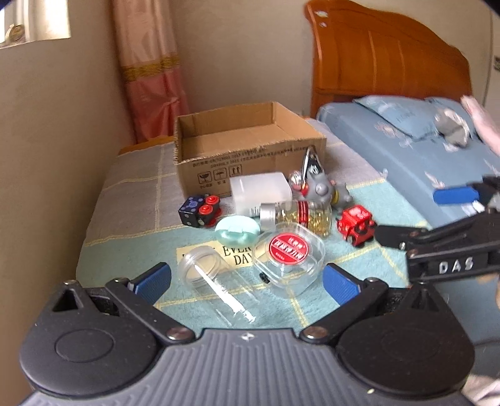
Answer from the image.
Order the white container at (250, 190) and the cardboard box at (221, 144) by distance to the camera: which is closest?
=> The white container
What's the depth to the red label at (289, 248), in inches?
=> 9.7 inches
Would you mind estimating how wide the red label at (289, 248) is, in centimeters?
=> 4.3 centimeters
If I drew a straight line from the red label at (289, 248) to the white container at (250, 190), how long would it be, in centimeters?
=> 10.9 centimeters
